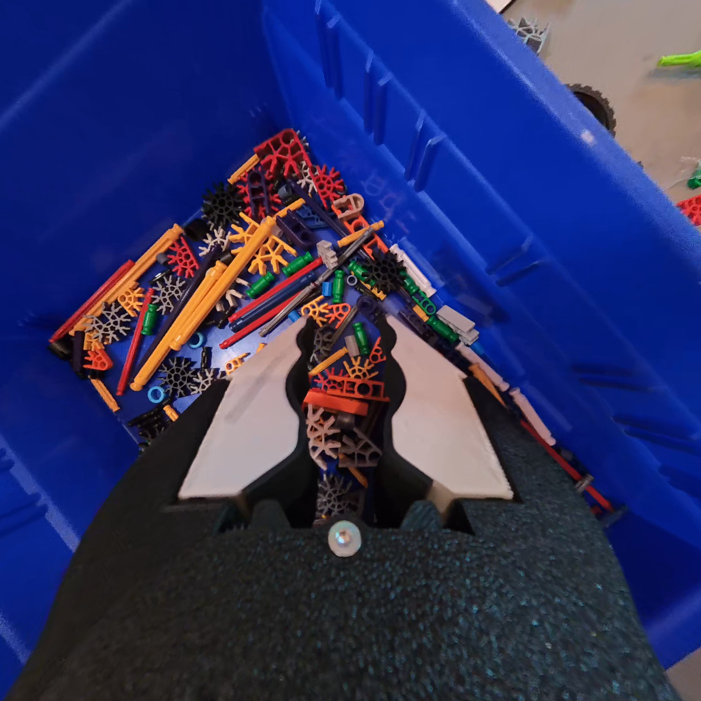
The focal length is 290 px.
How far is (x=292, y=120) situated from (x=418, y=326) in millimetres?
127

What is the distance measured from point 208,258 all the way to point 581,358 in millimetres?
173

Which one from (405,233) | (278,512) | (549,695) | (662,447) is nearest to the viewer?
(549,695)

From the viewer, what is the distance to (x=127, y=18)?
9.2 centimetres

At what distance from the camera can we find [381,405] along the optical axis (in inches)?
5.98

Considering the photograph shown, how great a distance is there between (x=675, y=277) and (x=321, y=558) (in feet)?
0.290

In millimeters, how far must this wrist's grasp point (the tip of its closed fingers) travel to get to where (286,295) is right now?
38

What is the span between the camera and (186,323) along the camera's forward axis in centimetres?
15.5

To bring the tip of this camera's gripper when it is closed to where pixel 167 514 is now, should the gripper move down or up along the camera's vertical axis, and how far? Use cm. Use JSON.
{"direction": "down", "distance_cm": 4.8}

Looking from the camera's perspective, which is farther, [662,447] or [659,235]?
[662,447]

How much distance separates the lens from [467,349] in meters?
0.151

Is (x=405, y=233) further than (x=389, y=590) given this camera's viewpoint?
Yes

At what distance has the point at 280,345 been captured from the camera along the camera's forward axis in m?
0.109

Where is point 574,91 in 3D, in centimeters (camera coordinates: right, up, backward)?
(11.1, 12.9, -14.6)

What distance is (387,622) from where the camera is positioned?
42mm

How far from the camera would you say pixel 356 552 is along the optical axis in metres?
0.050

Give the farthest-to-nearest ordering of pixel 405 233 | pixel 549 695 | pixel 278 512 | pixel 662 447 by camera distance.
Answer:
pixel 405 233 → pixel 662 447 → pixel 278 512 → pixel 549 695

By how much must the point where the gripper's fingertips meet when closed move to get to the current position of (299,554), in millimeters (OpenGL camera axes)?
(-9, -50, 102)

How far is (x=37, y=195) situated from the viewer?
0.367 ft

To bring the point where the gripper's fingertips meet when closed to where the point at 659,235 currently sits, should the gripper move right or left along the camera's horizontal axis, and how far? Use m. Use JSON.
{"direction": "right", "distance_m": 0.062}

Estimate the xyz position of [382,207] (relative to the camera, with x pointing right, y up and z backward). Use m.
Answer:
(0.015, 0.069, -0.141)

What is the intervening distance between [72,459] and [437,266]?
19.2 cm

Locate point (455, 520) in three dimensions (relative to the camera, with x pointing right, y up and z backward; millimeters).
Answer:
(22, -36, -62)

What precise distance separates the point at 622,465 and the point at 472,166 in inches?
5.16

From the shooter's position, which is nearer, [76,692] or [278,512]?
[76,692]

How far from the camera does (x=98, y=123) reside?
10.7 cm

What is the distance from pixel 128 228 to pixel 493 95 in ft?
0.538
